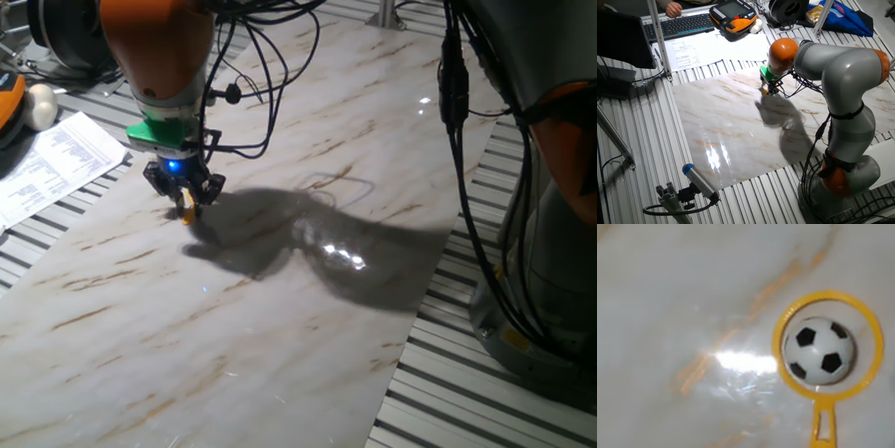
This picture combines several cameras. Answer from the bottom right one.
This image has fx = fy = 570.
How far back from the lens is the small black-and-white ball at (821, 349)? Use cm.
27.8
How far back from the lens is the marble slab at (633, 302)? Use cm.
31.9
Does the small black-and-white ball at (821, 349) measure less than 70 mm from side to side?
Yes.
